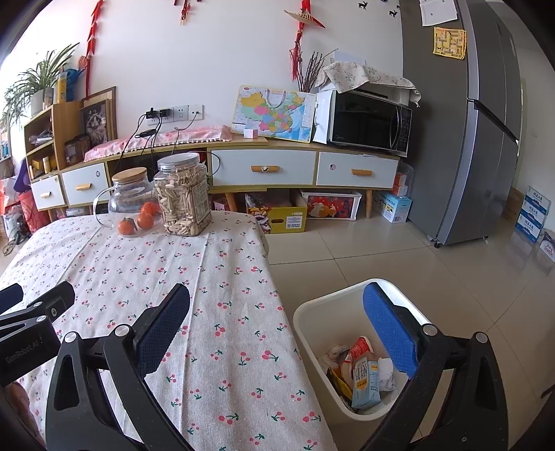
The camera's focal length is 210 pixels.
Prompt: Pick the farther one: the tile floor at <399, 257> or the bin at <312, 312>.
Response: the tile floor

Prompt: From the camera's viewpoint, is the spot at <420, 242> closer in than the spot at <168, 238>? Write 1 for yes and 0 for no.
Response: 0

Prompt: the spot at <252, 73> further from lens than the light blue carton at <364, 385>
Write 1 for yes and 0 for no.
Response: 1

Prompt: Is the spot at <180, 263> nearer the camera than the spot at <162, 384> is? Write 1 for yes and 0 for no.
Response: 0

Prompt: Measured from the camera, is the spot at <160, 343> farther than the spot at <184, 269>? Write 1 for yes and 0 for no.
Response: 0

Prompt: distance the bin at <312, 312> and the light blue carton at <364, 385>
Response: about 7.5 inches

